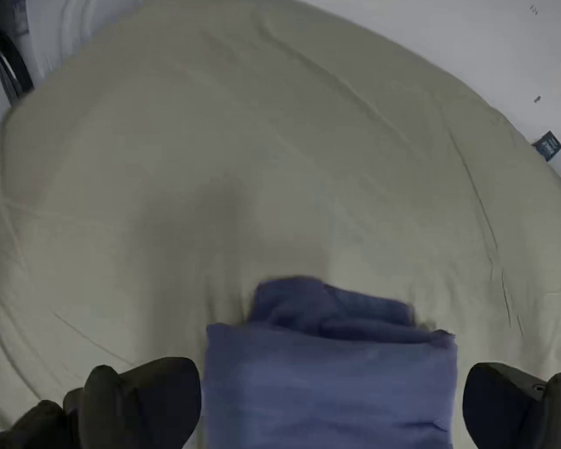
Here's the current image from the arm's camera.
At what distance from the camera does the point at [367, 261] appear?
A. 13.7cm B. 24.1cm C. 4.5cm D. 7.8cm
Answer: B
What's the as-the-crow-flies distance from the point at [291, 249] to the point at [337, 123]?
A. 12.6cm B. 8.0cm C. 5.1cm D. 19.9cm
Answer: D
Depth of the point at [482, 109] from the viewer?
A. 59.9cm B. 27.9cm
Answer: A
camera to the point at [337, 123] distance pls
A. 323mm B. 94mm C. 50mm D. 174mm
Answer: A
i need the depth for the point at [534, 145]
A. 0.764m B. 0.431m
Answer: A
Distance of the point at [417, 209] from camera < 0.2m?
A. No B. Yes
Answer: A
